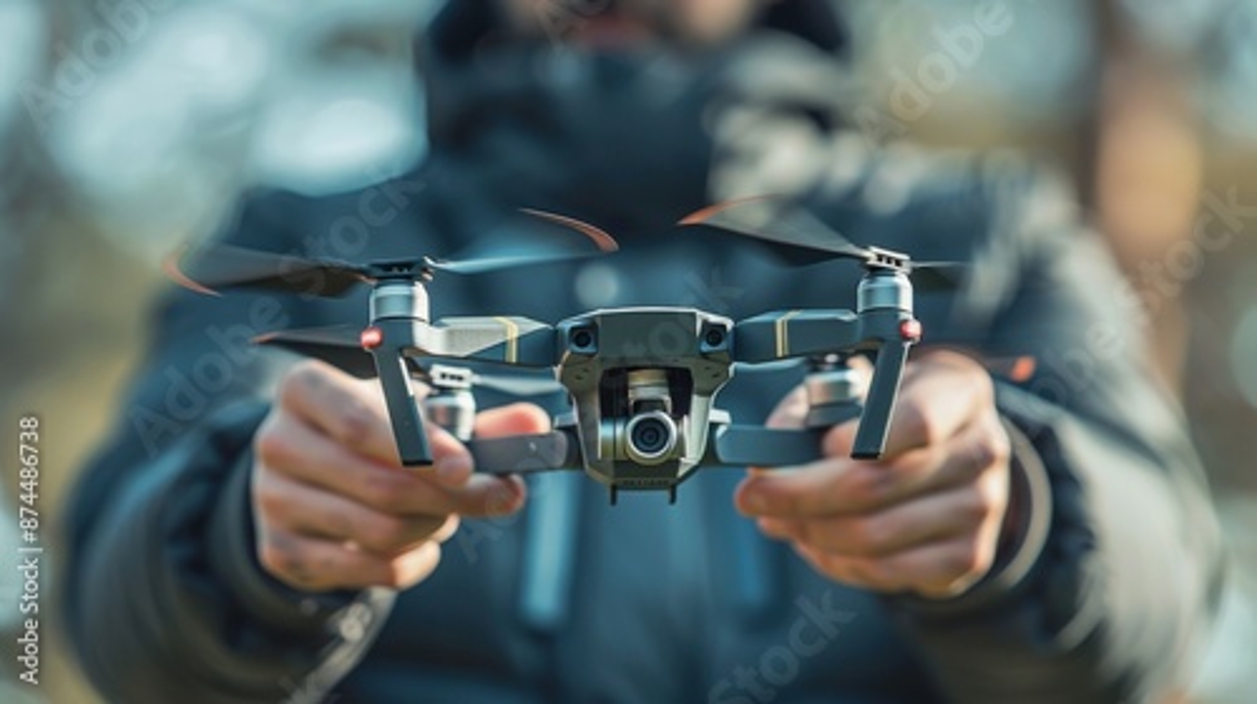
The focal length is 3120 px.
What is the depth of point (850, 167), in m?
1.841
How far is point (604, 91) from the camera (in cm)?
182.7
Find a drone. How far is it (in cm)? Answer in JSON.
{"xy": [607, 355], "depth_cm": 131.9}
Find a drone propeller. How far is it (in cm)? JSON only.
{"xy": [345, 272], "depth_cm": 137.9}
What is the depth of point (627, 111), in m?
1.814
